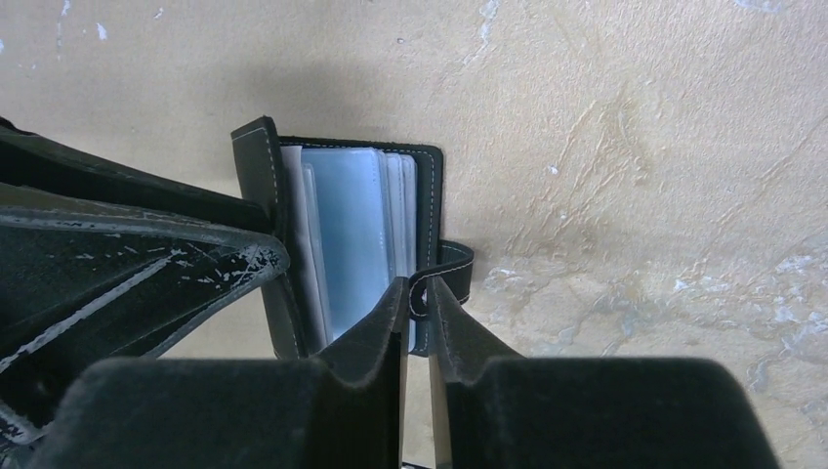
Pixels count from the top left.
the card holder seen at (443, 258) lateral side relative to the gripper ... right
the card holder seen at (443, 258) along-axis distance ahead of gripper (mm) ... 32
